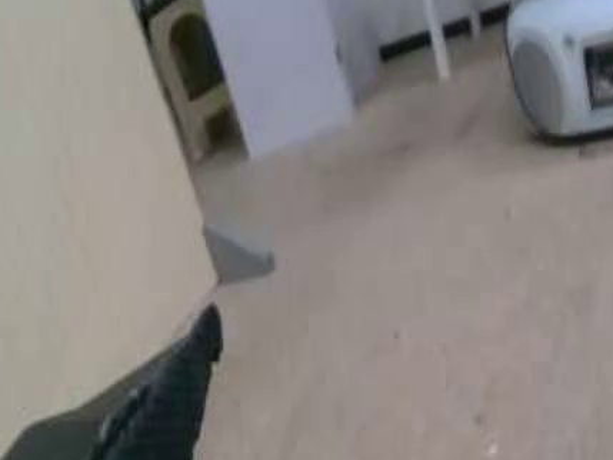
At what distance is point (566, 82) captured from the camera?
1401 mm

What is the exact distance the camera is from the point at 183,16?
2528 millimetres

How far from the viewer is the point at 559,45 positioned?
144.3 centimetres

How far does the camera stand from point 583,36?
4.561 ft

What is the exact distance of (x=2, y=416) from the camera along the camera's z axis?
37.26 inches

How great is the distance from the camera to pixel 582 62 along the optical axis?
137.6 centimetres

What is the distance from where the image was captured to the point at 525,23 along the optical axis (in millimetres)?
1550

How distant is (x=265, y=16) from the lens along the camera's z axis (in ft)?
7.40
